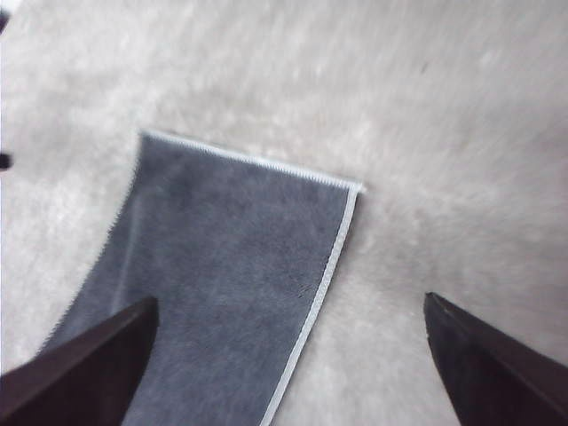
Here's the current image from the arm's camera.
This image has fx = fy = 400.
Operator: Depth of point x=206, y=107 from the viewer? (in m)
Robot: roughly 0.369 m
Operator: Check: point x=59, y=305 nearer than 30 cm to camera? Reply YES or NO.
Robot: NO
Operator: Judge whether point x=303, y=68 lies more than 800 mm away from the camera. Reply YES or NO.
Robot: NO
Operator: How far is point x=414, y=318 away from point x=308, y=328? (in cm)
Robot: roughly 6.3 cm
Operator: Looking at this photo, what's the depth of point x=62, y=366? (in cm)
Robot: roughly 8.1 cm
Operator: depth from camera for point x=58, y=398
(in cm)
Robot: roughly 7.7 cm
